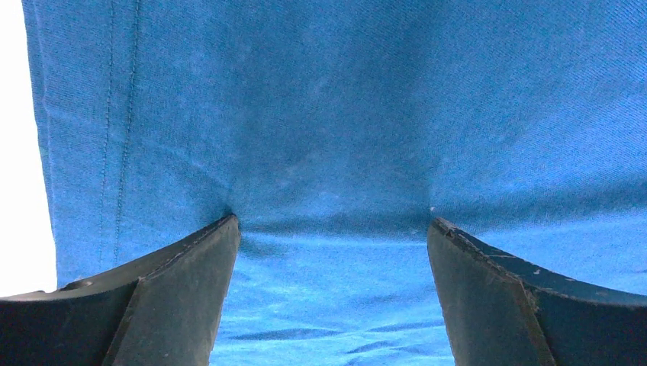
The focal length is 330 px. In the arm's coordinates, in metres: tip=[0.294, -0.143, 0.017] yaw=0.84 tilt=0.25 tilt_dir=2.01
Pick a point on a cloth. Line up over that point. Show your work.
Cloth: at (340, 120)
Going straight down, the gripper lands at: (328, 222)
Gap right in the picture ≈ 0.004 m
Gap up in the picture ≈ 0.052 m
Picture right, in the arm's axes = (cos(yaw), sin(yaw)) = (cos(0.84), sin(0.84)) = (0.667, 0.745)
Picture up, in the arm's axes = (-sin(yaw), cos(yaw)) = (-0.745, 0.667)
Move = gap right * picture right + gap up * picture up = 0.004 * (0.667, 0.745) + 0.052 * (-0.745, 0.667) = (-0.036, 0.038) m
Goal = tip + move = (0.294, -0.143) + (-0.036, 0.038) = (0.258, -0.105) m
Distance to move = sqrt((-0.036)^2 + 0.038^2) = 0.052 m
Lined up before moving (within 0.02 m)? 0.052 >= 0.02, so no
